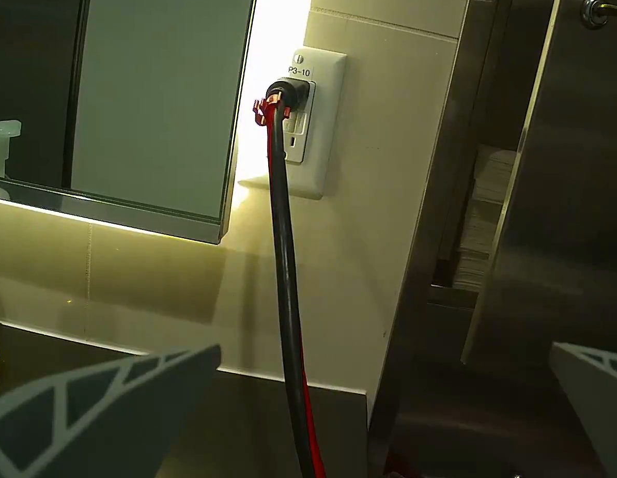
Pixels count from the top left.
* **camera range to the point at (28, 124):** 387 mm
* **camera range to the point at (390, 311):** 461 mm
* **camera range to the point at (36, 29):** 363 mm
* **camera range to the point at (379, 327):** 466 mm
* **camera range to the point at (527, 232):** 422 mm
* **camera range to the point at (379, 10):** 384 mm
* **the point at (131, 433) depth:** 89 mm
